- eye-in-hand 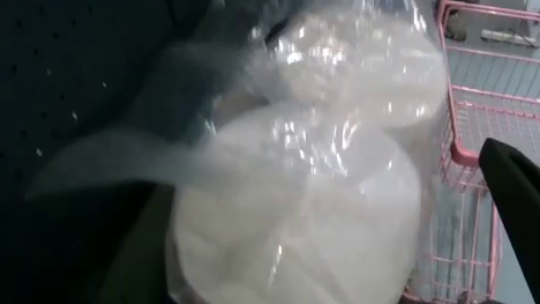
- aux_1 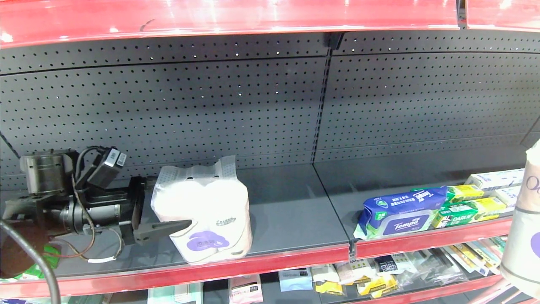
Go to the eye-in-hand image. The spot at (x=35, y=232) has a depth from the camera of 345 millimeters.
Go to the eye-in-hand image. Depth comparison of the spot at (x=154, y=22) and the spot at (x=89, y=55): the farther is the spot at (x=154, y=22).
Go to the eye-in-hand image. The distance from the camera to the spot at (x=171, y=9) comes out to 507 millimeters.
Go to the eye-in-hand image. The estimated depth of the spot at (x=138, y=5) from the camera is 452 millimeters.
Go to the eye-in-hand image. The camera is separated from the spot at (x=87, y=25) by 390 millimeters.
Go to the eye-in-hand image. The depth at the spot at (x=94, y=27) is 398 millimeters.
